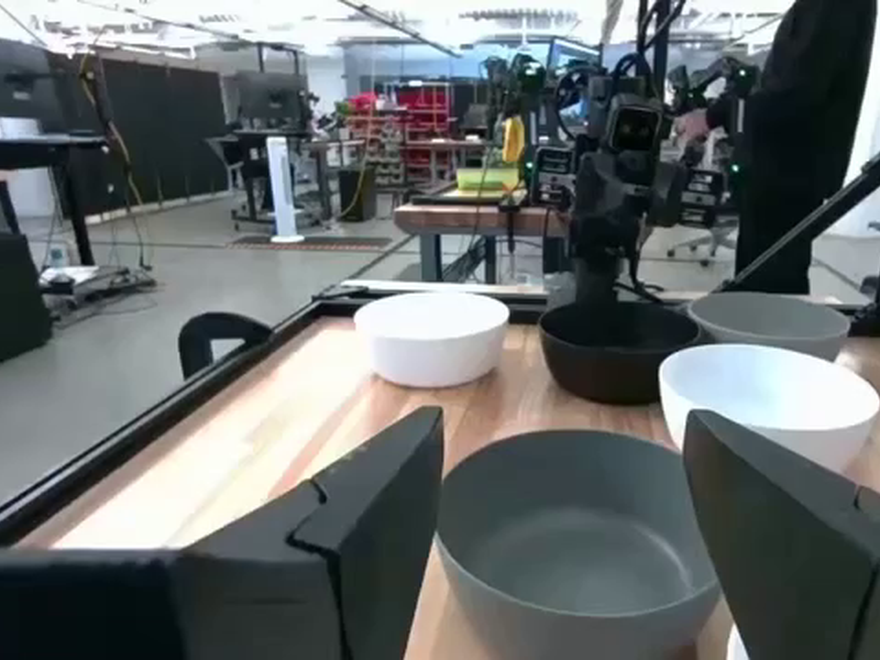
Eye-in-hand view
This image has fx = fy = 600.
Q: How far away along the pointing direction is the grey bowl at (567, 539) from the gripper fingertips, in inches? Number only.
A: 8.4
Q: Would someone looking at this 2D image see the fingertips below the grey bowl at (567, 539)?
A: no
